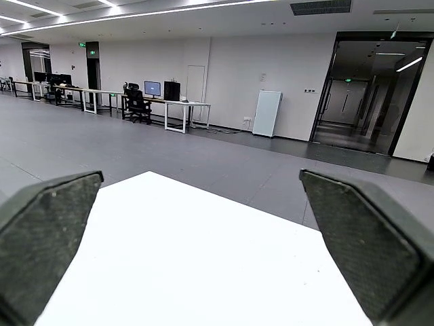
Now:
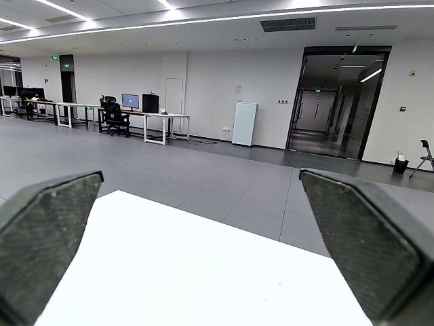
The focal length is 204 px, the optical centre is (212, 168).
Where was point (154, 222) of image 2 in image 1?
[184, 205]
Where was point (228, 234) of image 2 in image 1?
[260, 221]
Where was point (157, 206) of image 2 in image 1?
[186, 190]
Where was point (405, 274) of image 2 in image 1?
on the gripper
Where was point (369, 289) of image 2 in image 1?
on the gripper
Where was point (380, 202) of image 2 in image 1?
on the gripper
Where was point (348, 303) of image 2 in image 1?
hidden
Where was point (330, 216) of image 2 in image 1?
on the gripper
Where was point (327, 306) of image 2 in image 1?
hidden
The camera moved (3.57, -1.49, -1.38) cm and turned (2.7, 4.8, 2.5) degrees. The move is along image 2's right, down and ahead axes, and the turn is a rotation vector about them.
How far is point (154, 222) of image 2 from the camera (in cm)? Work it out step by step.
Match in image 1: (184, 205)
Lens distortion: small
Corrected for the turn = (184, 205) rotated by (-2.7, -4.8, -2.5) degrees = (168, 217)
Shift in x = 168 - 154 = 14 px
Pixels from centre = 168 - 212 = -44 px
Depth = (focal length * move right - pixels from centre * move ahead) / shift = (204 * 3.57 - (-44) * (-1.38)) / 14 = (728.28 - 60.72) / 14 = 667.56 / 14 = 47.7 cm
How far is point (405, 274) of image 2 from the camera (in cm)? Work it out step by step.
Match in image 1: it moves with the camera, so can't triangulate
Depth ~ 4.8 cm
